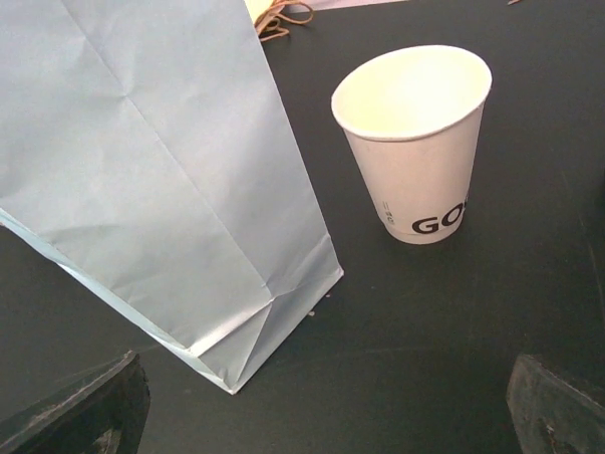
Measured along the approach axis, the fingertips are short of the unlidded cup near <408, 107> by 0.20 meters.
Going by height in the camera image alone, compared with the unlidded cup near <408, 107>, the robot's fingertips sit lower.
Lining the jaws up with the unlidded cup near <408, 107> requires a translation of 0.05 meters right and 0.04 meters up.
